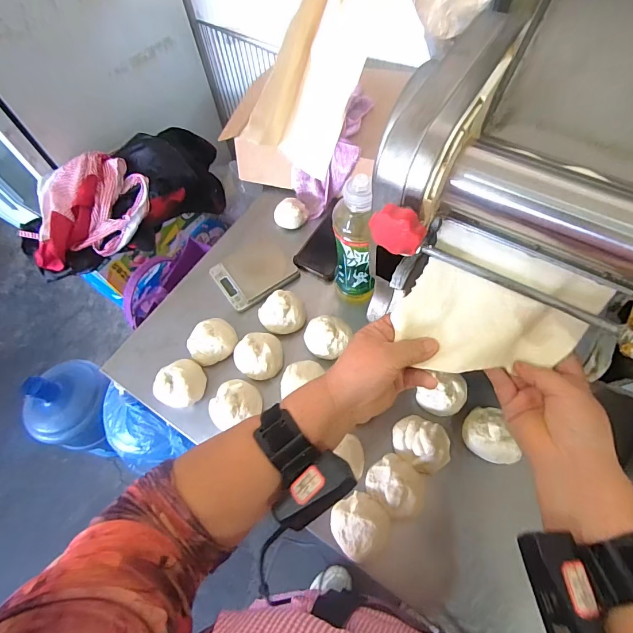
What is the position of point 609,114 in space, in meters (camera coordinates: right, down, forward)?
(0.251, -0.174, 0.329)

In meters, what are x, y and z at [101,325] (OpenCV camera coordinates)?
(-0.933, 0.041, 1.670)

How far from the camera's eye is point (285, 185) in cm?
74.7

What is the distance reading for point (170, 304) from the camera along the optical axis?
0.65 m

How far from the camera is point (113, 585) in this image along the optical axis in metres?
0.23

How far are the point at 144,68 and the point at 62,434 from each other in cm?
100.6

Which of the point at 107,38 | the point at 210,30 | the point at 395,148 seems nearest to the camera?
the point at 395,148

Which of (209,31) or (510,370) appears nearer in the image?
(510,370)

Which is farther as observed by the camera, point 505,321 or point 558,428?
point 505,321

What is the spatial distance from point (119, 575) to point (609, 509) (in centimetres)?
33.7

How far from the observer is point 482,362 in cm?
35.3

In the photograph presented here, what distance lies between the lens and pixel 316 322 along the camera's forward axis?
585mm

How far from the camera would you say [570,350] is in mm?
354

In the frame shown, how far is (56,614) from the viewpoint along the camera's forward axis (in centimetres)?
20.4

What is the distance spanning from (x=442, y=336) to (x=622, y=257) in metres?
0.15

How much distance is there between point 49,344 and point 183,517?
1695mm

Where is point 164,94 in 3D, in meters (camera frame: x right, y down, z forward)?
(-0.417, -0.610, 1.055)

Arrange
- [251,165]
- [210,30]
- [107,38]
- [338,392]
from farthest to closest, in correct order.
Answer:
[210,30], [107,38], [251,165], [338,392]

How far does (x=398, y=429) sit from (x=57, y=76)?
984 mm

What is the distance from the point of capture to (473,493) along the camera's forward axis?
520mm

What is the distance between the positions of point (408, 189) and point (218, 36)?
1020 mm

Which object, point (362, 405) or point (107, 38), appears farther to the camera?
point (107, 38)

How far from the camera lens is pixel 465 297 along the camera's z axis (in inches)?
14.28
